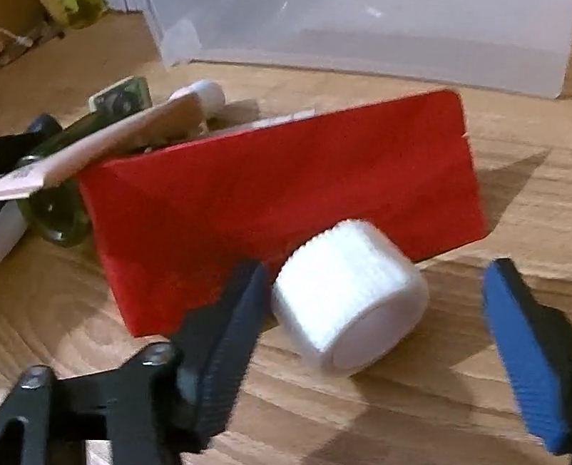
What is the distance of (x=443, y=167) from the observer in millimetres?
139

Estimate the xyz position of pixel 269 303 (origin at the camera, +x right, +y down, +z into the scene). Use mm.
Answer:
(-5, 19, 120)

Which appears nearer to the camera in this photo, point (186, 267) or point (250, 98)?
point (186, 267)

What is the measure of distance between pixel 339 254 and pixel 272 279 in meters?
0.03

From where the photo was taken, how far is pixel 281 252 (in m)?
0.14

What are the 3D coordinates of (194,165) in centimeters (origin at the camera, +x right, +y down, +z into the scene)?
(-2.7, -1.9, 12.7)

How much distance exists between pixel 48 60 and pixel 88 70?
0.10m

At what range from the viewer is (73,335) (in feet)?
0.53

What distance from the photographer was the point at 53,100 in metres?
0.31

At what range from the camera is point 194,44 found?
264mm

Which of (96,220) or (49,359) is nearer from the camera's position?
(96,220)

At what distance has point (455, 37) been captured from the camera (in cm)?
17.7

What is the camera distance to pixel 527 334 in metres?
0.08

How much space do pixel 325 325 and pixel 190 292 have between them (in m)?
0.05

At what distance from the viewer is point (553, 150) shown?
0.16 m

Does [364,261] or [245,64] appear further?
[245,64]

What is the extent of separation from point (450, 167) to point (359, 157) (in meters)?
0.03

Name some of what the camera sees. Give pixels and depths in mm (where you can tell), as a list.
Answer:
- clear plastic bin [381, 0]
- white tape roll [349, 303]: 101 mm
- red box [282, 200]: 134 mm
